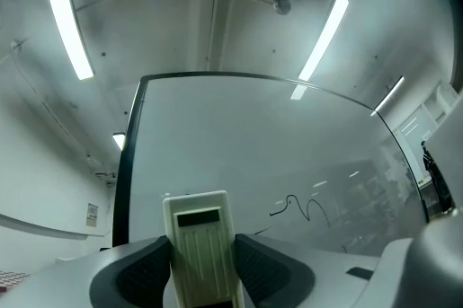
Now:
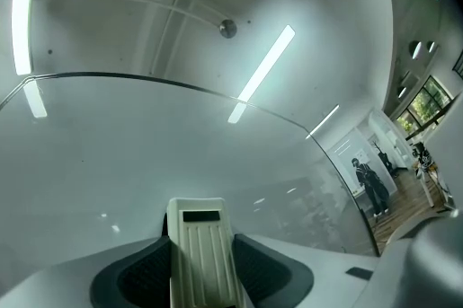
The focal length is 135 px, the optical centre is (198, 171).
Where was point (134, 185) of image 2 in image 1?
[315, 176]
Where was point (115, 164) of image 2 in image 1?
[301, 162]
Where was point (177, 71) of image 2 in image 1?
[232, 52]
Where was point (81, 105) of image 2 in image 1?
[244, 111]
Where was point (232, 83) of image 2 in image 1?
[289, 59]
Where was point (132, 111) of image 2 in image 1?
[283, 117]
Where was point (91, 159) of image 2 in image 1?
[287, 159]
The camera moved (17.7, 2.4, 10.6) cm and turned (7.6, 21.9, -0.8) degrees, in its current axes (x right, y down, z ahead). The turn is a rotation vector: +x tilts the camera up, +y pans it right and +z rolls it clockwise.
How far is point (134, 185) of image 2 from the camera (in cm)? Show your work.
In image 1: (315, 176)
Lens distortion: too large to triangulate
Depth by eye: about 13.1 cm
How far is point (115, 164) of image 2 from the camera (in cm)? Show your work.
In image 1: (301, 162)
Lens distortion: too large to triangulate
Depth by eye: about 13.5 cm
